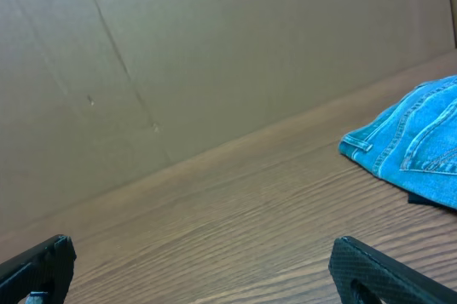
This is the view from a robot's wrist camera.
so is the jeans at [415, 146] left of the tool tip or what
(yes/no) no
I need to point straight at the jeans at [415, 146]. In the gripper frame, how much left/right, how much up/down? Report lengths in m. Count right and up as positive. [0.248, -0.059]
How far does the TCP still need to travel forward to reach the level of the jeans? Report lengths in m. 0.222
